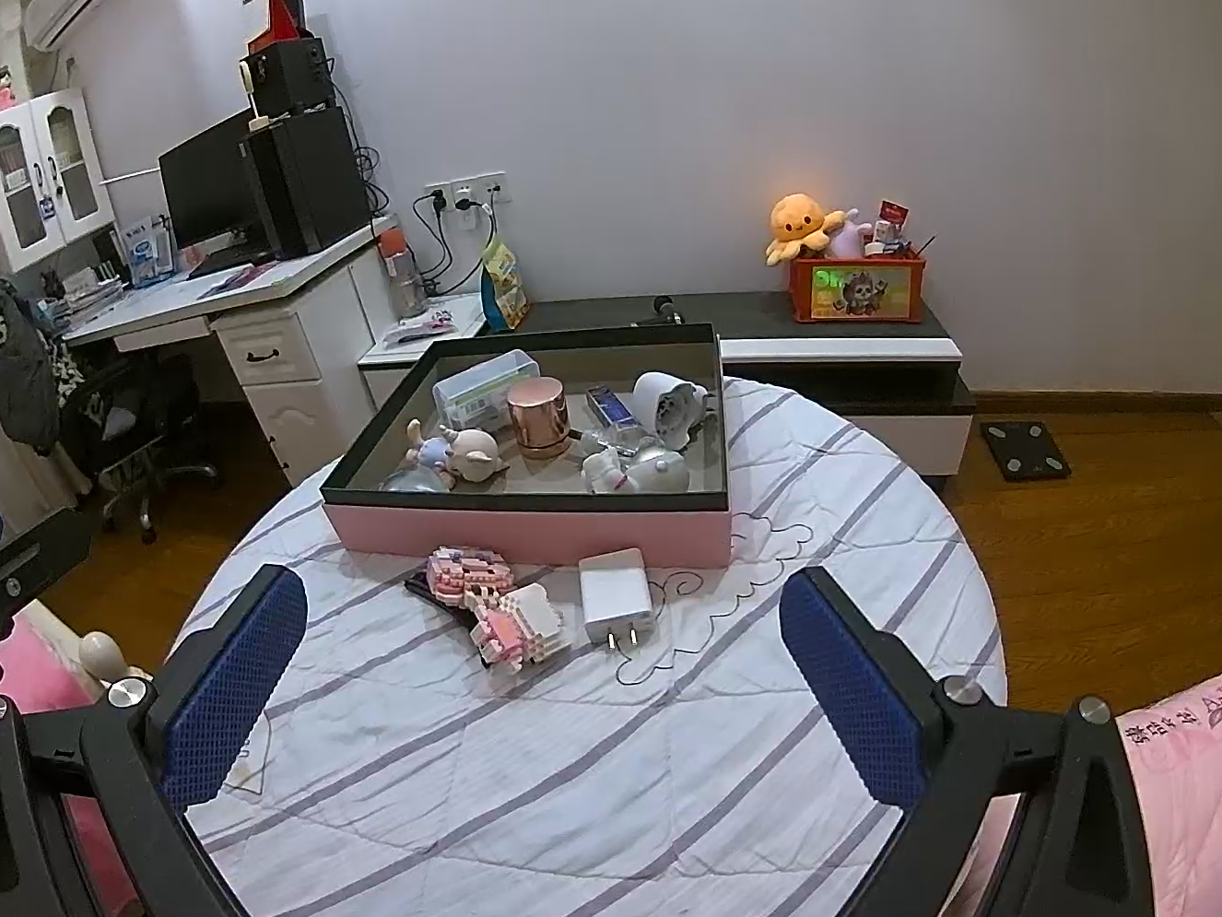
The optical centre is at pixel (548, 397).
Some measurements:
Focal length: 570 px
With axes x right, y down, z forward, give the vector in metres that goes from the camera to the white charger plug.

(0.045, 0.105, 0.307)

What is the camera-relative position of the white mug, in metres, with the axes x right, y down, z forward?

(0.097, -0.004, 0.432)

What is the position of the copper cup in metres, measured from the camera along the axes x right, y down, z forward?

(-0.001, 0.004, 0.439)

